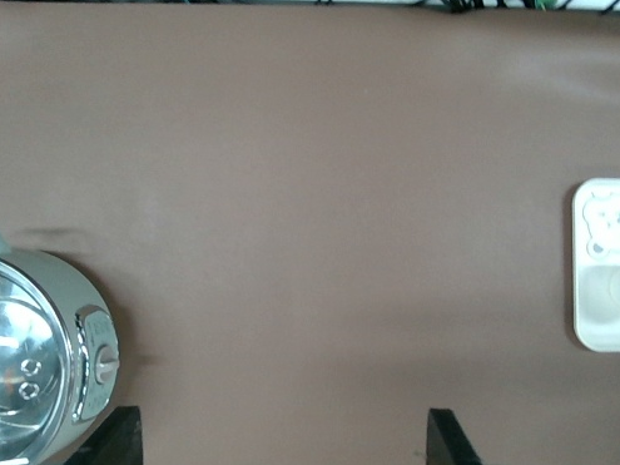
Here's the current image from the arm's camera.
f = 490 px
Determine the distance from the spot at pixel column 33, row 161 to the spot at pixel column 178, row 273. Report lengths in inches. Number only. -> 9.1
Next, the distance between the spot at pixel column 227, row 390 and the spot at pixel column 400, row 158. Report lengths in inches. Number only. -> 14.4
Next, the distance between the spot at pixel column 60, row 323 and the spot at pixel column 447, row 450. Report lengths in inches. Number only. -> 17.5
farther from camera: the spot at pixel column 60, row 323 than the spot at pixel column 227, row 390? Yes or no? -> no
